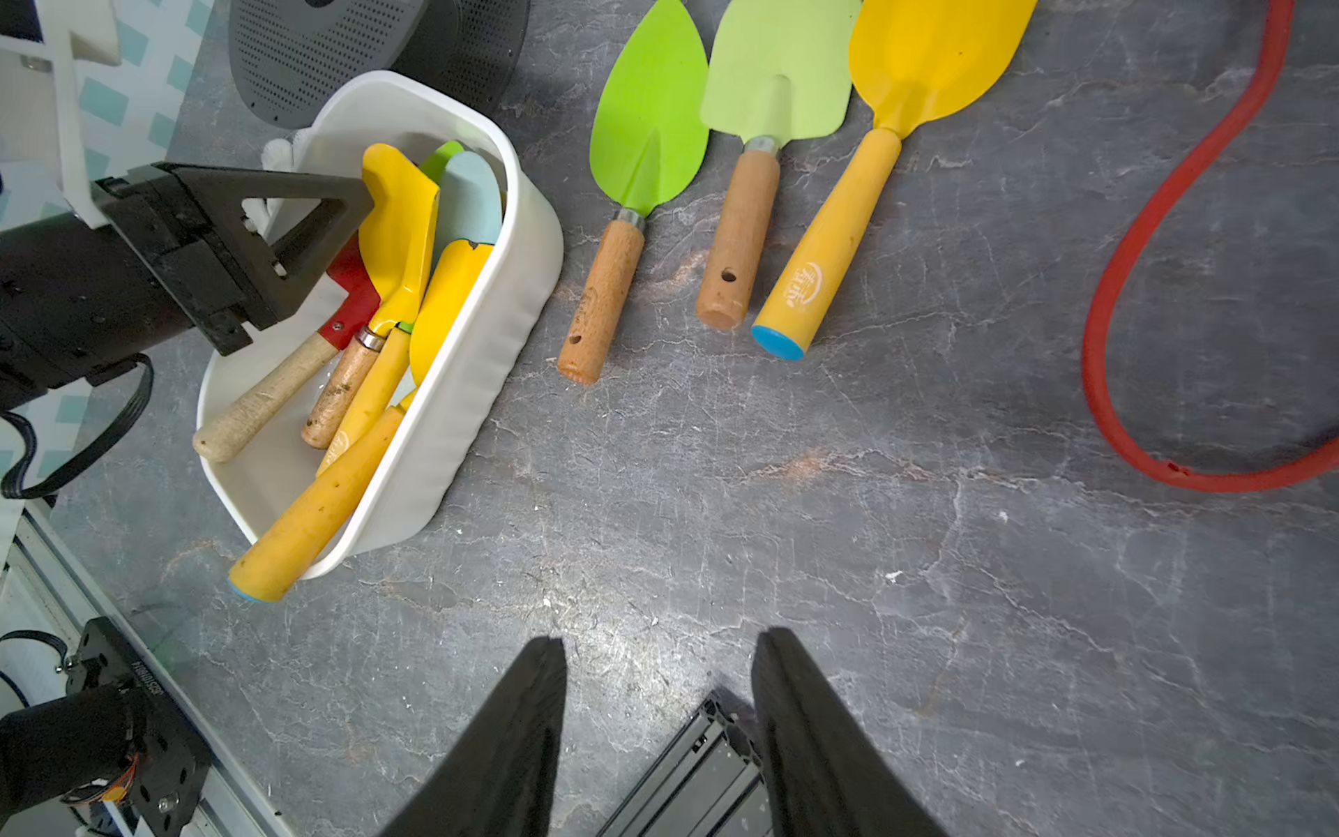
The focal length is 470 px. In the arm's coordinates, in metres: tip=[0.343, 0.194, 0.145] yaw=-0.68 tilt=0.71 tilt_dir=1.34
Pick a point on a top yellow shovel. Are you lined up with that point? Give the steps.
Top yellow shovel: at (932, 54)
Where the gripper would land if it went straight down: (763, 569)
Offset right in the image ≈ 0.085 m
Offset up in the image ≈ 0.215 m
Image right, in the arm's axes = (cos(yaw), sin(yaw)) = (cos(-0.68), sin(-0.68)) = (0.778, -0.629)
Image up, in the arm's axes = (-sin(yaw), cos(yaw)) = (0.629, 0.778)
Move = offset right * image right + offset up * image up = 0.085 * (0.778, -0.629) + 0.215 * (0.629, 0.778) = (0.201, 0.114) m
Target = tip + move = (0.343, 0.194) + (0.201, 0.114) = (0.544, 0.308) m
Distance to move = sqrt(0.201^2 + 0.114^2) = 0.231 m
Lined up (within 0.02 m)? 0.231 >= 0.02, so no
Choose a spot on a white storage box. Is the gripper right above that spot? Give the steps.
White storage box: at (383, 109)
Where the gripper would land if it went straight down: (763, 569)
Offset right in the image ≈ -0.201 m
Offset up in the image ≈ 0.236 m
Image right, in the arm's axes = (cos(yaw), sin(yaw)) = (cos(-0.68), sin(-0.68)) = (0.778, -0.629)
Image up, in the arm's axes = (-sin(yaw), cos(yaw)) = (0.629, 0.778)
Move = offset right * image right + offset up * image up = -0.201 * (0.778, -0.629) + 0.236 * (0.629, 0.778) = (-0.008, 0.310) m
Target = tip + move = (0.343, 0.194) + (-0.008, 0.310) = (0.335, 0.504) m
Distance to move = sqrt((-0.008)^2 + 0.310^2) = 0.310 m
Lined up (within 0.02 m)? 0.310 >= 0.02, so no
